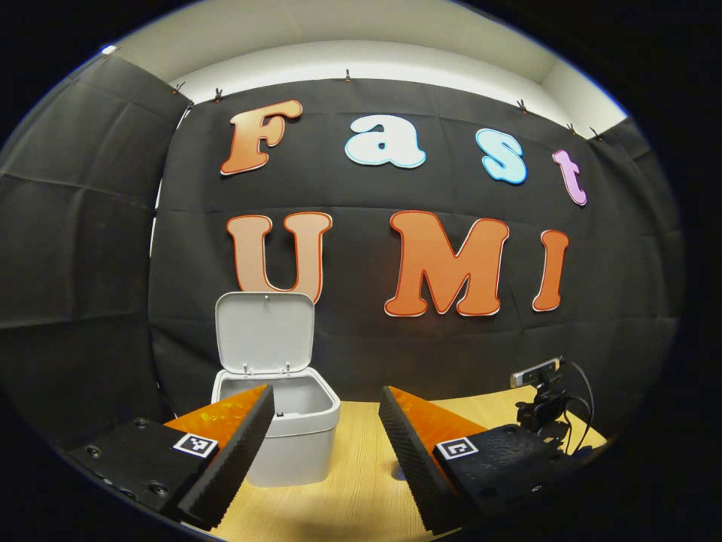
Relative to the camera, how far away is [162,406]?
0.545 metres

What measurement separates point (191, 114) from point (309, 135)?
68.4cm

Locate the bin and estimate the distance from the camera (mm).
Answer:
(295, 436), 307 mm

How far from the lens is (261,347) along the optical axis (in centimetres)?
48.2

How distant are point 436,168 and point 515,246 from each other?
14.77 inches

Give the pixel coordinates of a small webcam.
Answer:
[539, 399]

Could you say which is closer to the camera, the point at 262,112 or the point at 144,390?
the point at 144,390

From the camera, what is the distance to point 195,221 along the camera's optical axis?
70.3 cm

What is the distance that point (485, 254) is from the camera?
2.185 ft

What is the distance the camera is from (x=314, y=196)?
2.289 ft

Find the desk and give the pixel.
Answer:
[355, 481]

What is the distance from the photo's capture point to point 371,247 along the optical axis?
69.4 cm

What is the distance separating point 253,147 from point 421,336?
942 mm

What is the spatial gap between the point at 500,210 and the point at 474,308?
362 millimetres

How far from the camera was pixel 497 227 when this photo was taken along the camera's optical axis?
0.656m

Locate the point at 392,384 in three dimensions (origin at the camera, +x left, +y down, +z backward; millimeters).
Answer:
(-123, 441, -746)

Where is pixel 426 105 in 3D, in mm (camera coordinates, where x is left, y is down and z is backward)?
(-274, -695, -673)

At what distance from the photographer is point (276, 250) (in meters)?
0.713
